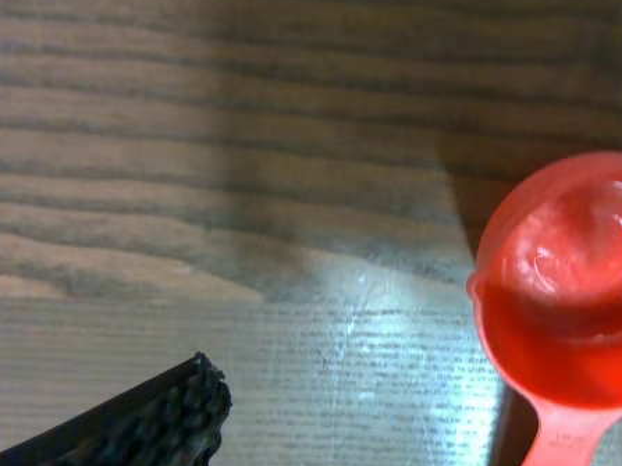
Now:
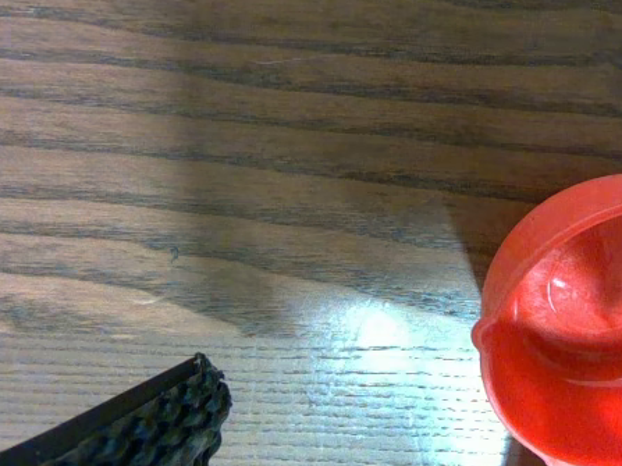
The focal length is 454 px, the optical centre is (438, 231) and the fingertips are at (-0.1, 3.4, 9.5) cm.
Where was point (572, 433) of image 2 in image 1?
[555, 379]
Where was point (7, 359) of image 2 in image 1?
[59, 322]
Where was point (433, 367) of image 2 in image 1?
[433, 329]
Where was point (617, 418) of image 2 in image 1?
[595, 368]
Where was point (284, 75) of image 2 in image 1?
[307, 73]
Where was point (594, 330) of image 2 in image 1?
[575, 292]
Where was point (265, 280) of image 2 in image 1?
[286, 251]
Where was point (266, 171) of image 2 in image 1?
[290, 155]
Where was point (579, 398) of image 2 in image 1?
[563, 352]
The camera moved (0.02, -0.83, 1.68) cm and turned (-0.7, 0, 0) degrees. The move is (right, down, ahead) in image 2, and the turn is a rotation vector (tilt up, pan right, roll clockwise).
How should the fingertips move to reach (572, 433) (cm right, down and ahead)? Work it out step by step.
Match in image 1: (555, 379)
Lens distortion: small
With the camera's turn undone = (555, 379) rotated by (0.7, 0, 0) degrees = (555, 373)
Disparity in y = 373 - 433 = -60 px
Pixels from centre = 373 - 231 = 142 px
Depth = (focal length * move down - pixels from centre * move ahead) / disparity = (454 * (-0.83) - 142 * 1.68) / (-60) = (-376.82 - 238.56) / (-60) = -615.38 / (-60) = 10.3 cm
Right of the camera = (x - centre x) * depth / focal length = (572 - 438) * 10.3 / 454 = 3.0 cm
Down from the camera = (y - centre y) * depth / focal length = (433 - 231) * 10.3 / 454 = 4.6 cm
From the fingertips = (right, down, depth) - fingertips = (3.0, 4.6, 10.3) - (-0.1, 3.4, 9.5) = (3.1, 1.2, 0.8) cm
Between the fingers? maybe
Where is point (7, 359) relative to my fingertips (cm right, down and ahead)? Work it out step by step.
Match in image 1: (59, 322)
Lens distortion: small
With the camera's turn undone = (59, 322) rotated by (0.7, 0, 0) degrees = (60, 316)
Disparity in x = 60 - 7 = 53 px
Pixels from centre = 60 - 438 = -378 px
Depth = (focal length * move right - pixels from centre * move ahead) / disparity = (454 * 0.02 - (-378) * 1.68) / 53 = (9.08 - (-635.04)) / 53 = 644.12 / 53 = 12.2 cm
Right of the camera = (x - centre x) * depth / focal length = (7 - 438) * 12.2 / 454 = -11.6 cm
Down from the camera = (y - centre y) * depth / focal length = (359 - 231) * 12.2 / 454 = 3.4 cm
From the fingertips = (right, down, depth) - fingertips = (-11.6, 3.4, 12.2) - (-0.1, 3.4, 9.5) = (-11.5, 0.0, 2.7) cm
Between the fingers? no
